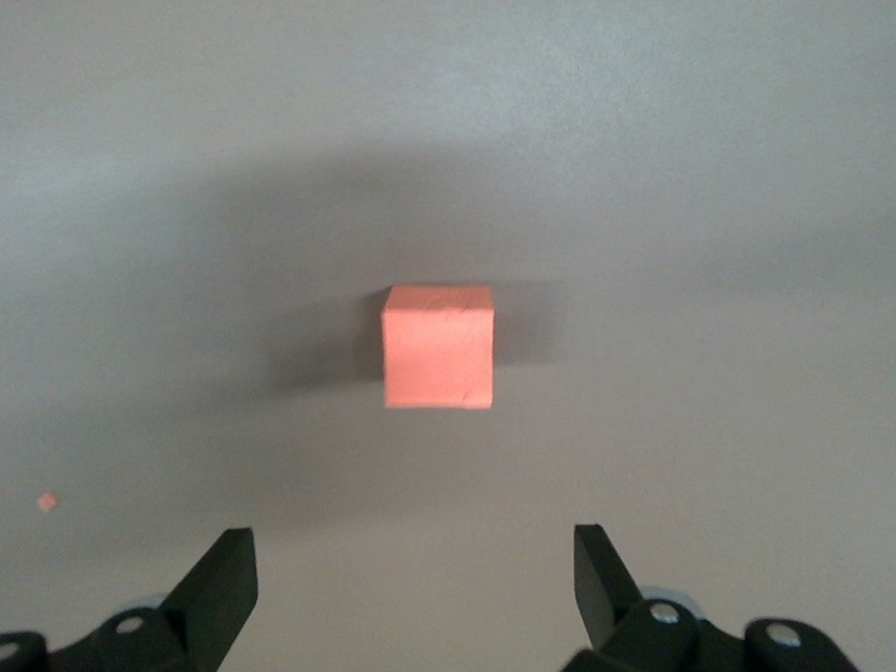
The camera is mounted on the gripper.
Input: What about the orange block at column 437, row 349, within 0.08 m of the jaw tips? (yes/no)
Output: No
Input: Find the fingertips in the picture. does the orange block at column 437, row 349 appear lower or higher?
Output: Higher
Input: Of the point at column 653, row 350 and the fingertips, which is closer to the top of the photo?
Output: The point at column 653, row 350
